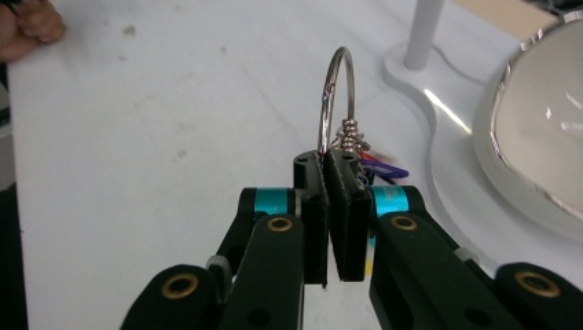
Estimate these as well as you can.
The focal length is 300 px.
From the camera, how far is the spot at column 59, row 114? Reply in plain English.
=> 34.0 centimeters from the camera.
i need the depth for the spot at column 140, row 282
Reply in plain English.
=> 23.2 centimeters.
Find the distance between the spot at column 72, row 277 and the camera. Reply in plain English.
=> The depth is 24.2 centimeters.
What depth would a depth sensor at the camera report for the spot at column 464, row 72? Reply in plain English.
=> Somewhere near 27.3 centimeters.
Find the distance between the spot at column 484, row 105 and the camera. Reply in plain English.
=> 18.3 centimeters or so.
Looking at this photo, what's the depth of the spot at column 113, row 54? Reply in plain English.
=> I'd say 38.3 centimeters.
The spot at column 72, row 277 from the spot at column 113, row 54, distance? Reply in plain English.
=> Somewhere around 27.9 centimeters.
